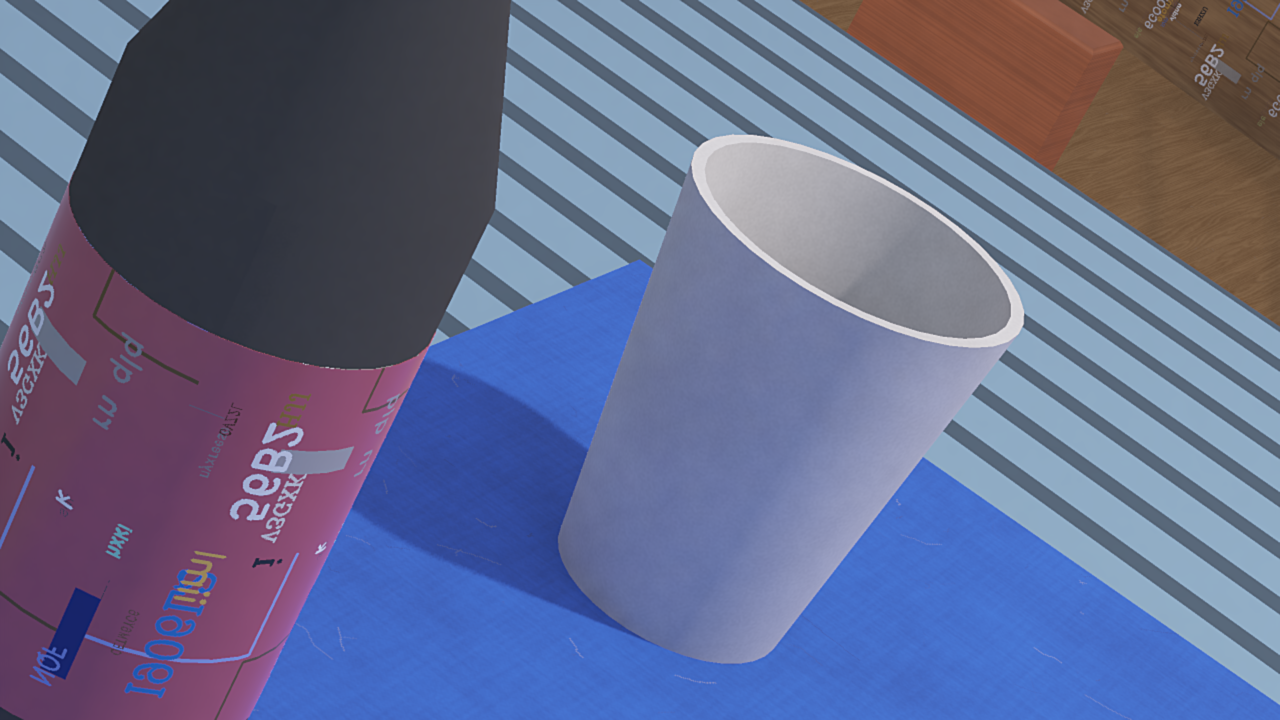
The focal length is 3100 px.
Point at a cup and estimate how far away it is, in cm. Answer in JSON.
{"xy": [774, 393], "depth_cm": 62.5}
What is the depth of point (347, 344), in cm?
45.3
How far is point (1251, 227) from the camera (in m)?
3.56
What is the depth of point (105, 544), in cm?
46.4
